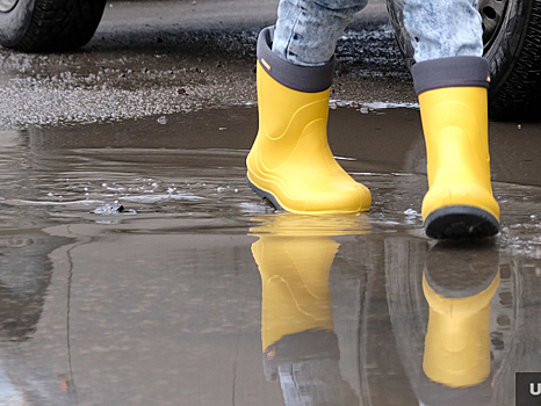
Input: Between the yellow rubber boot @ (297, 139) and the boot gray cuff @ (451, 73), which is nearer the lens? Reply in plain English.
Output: Of the boot gray cuff @ (451, 73) and the yellow rubber boot @ (297, 139), nearest the camera position is the boot gray cuff.
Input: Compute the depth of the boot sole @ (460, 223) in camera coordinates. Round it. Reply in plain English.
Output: The estimated depth of the boot sole @ (460, 223) from the camera is 1.2 m.
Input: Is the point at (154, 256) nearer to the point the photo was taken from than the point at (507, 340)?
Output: nope
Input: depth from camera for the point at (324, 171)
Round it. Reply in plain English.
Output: The z-distance from the camera to the point at (324, 171) is 1.4 m.
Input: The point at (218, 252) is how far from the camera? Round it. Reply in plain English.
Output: The point at (218, 252) lies at roughly 1.2 m from the camera.
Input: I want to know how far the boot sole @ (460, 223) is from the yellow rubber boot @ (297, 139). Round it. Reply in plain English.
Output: The distance from the boot sole @ (460, 223) to the yellow rubber boot @ (297, 139) is 0.3 m.
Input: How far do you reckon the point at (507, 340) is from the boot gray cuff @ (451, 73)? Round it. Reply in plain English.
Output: From the point at (507, 340) to the boot gray cuff @ (451, 73) it is 0.4 m.
